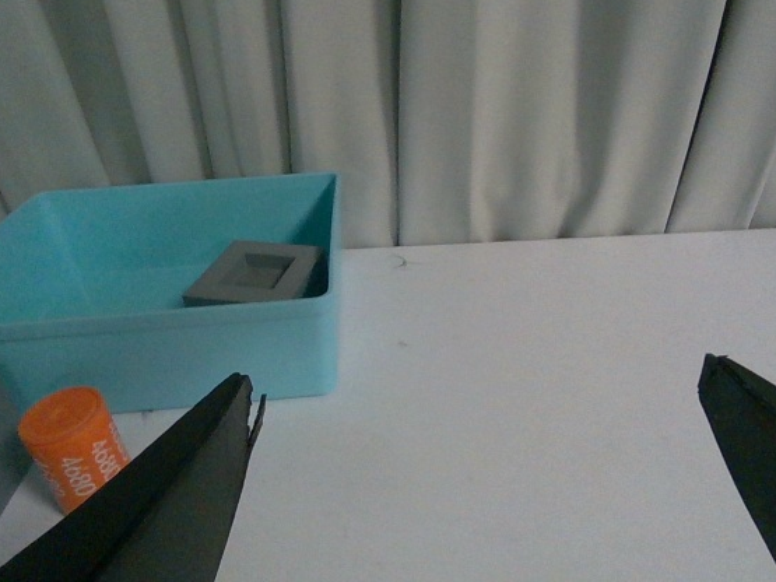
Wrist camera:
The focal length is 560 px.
Find the gripper displacement, left-right and up-down in the camera view, that aligns it with the orange cylinder. (in meters) A rough figure will do.
left by 0.21 metres; down by 0.18 metres
What is the depth gap between the gripper fingertips and the orange cylinder, along the approach direction only? (in meters) A rough figure will do.
0.15 metres
